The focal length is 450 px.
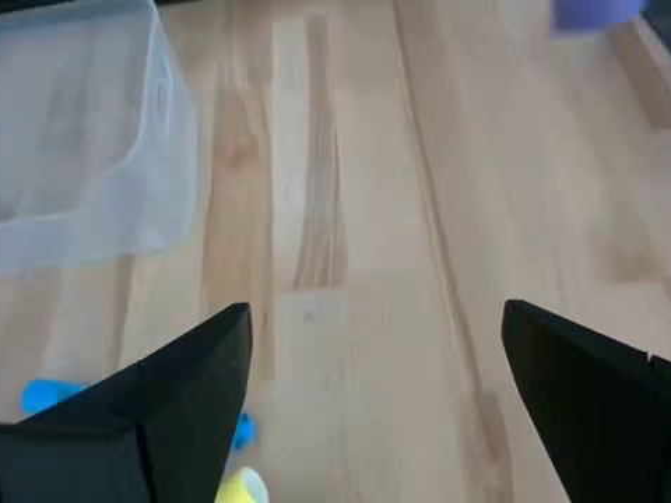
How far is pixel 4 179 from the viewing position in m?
0.33

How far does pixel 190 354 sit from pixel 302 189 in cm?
22.0

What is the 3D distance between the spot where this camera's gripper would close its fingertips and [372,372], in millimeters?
131

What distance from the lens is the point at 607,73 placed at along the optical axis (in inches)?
11.84

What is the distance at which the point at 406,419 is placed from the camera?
220mm

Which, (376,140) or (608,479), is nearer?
(608,479)

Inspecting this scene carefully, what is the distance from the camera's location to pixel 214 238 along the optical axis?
0.925 ft

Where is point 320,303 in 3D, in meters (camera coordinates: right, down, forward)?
(-0.008, 0.029, 0.253)

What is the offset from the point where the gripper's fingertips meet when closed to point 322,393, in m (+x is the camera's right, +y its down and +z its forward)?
(-0.020, 0.054, 0.122)

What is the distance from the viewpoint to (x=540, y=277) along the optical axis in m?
0.24

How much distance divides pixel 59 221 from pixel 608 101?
335 millimetres

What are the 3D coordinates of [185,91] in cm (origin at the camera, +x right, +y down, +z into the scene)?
(-11.3, -12.1, 34.5)

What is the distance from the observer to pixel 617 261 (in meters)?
0.24

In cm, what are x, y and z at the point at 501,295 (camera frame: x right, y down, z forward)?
(8.9, 2.3, 24.2)

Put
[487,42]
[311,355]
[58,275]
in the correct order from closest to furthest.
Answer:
[311,355] → [58,275] → [487,42]

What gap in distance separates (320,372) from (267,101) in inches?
7.85

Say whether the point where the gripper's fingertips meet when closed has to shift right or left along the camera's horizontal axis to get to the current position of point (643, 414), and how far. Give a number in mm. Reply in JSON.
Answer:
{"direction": "right", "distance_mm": 31}

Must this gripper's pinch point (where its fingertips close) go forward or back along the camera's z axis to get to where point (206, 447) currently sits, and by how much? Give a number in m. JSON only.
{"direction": "back", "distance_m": 0.030}

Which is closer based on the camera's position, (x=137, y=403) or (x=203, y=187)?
(x=137, y=403)

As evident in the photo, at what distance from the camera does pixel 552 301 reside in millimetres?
236

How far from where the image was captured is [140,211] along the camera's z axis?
263 millimetres

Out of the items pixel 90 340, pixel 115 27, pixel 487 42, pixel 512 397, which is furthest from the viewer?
pixel 115 27

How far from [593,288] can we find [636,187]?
0.239 feet

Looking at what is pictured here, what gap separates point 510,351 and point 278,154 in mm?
234

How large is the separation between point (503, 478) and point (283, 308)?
13.7 cm

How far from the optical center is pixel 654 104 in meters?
0.28

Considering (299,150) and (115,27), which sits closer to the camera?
(299,150)
